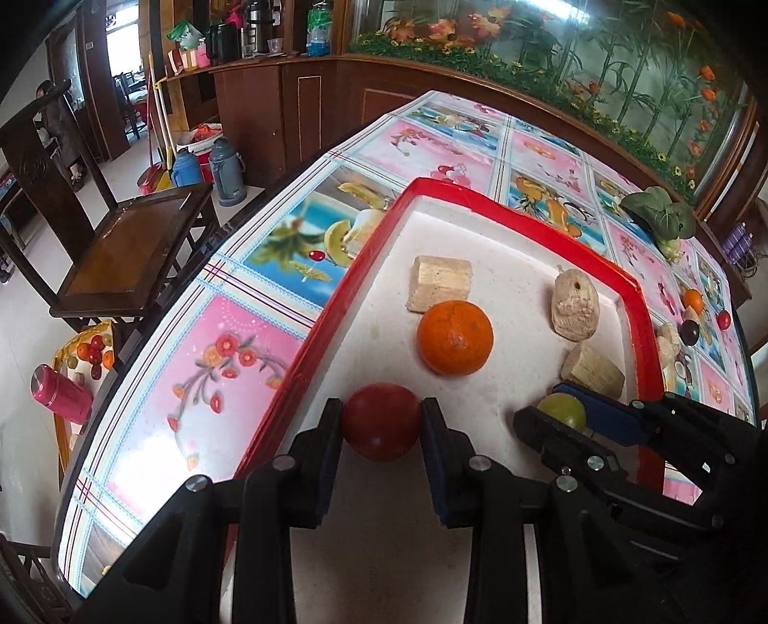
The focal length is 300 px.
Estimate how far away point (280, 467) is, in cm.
7.4
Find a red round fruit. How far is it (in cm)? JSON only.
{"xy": [382, 414], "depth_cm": 10.1}
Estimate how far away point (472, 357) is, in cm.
12.1
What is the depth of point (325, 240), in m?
0.172
